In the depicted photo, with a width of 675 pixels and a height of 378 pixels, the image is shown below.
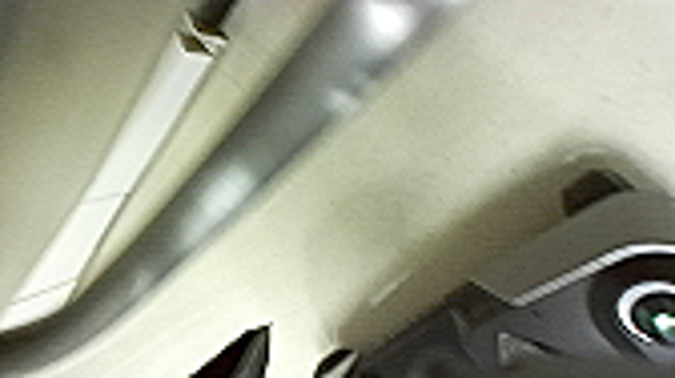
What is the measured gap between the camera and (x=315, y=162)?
76.5cm

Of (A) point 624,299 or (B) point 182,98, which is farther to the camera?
(B) point 182,98

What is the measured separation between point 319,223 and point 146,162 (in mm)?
476

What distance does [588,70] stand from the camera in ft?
1.718

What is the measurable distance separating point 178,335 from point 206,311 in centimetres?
18.4

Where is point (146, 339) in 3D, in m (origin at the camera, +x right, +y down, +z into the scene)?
(-0.637, 0.509, 1.216)

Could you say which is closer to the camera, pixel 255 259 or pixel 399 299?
pixel 399 299

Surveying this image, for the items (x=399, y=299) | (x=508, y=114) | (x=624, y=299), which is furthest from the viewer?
(x=399, y=299)

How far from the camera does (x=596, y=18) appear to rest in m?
0.510

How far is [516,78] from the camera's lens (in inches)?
22.40

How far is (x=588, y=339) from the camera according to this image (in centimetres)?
33.7

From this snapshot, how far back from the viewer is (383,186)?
0.706m

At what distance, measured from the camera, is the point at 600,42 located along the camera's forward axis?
0.512 m

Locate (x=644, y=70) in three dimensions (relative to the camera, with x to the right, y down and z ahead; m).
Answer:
(0.420, -0.161, 0.494)

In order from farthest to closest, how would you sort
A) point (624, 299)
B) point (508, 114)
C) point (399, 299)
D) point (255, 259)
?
1. point (255, 259)
2. point (399, 299)
3. point (508, 114)
4. point (624, 299)

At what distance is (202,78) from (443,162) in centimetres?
58.6

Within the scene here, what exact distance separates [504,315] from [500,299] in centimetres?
2.1

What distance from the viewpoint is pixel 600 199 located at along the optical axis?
44.4cm

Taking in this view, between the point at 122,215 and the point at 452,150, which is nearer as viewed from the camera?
the point at 452,150

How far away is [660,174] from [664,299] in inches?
11.88

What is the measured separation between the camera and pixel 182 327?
1103mm

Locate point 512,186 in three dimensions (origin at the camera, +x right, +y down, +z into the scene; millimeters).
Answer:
(289, -2, 598)

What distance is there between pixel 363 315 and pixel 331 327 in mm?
96
